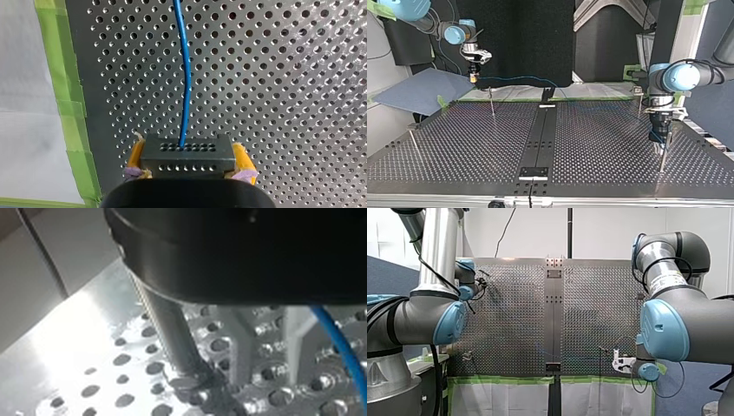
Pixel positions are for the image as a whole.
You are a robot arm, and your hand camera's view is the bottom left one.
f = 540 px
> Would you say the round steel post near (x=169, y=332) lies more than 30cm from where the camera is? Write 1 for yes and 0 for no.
0
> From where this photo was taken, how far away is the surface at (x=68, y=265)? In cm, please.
About 215.3cm
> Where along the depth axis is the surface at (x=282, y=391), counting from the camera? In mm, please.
About 187mm
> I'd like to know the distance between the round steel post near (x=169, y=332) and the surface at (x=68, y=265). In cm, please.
About 201.4cm
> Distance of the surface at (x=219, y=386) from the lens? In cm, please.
About 20.1cm
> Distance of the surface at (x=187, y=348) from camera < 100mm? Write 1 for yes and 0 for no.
0
